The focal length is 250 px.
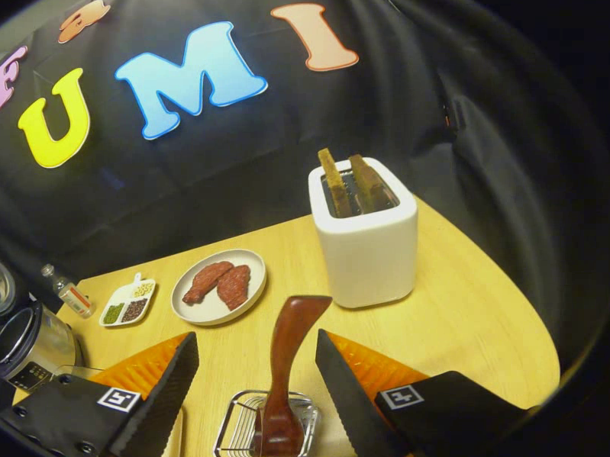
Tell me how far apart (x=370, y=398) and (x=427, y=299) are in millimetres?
294

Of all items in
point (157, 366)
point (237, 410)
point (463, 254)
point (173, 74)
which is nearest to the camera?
point (157, 366)

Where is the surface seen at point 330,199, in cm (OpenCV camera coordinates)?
(3.6, -4.4, 32.6)

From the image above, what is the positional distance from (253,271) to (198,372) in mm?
248

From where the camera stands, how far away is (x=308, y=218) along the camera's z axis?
634 millimetres

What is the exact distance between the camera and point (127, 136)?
1.625 feet

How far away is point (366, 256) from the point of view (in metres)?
0.275

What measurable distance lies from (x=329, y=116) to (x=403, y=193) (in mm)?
458

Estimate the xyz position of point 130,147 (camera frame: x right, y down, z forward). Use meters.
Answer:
(-0.467, -0.266, 0.515)

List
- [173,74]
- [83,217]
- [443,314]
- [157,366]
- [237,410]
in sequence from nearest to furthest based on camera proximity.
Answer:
[157,366], [237,410], [443,314], [173,74], [83,217]

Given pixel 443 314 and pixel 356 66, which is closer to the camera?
pixel 443 314

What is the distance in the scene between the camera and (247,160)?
62.5 centimetres

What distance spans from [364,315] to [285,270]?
0.638 feet

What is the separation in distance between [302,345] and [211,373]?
0.146 m

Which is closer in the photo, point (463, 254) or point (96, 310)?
point (463, 254)

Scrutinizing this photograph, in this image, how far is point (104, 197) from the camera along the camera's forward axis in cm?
55.0

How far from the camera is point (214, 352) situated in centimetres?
31.8

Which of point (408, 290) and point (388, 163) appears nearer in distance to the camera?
point (408, 290)

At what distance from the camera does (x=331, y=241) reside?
270 mm

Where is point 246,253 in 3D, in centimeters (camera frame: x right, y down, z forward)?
(-12.6, 6.2, 51.4)

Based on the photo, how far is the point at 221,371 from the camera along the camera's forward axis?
0.281m

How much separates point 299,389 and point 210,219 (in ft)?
1.894

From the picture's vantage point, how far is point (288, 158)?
0.649 m
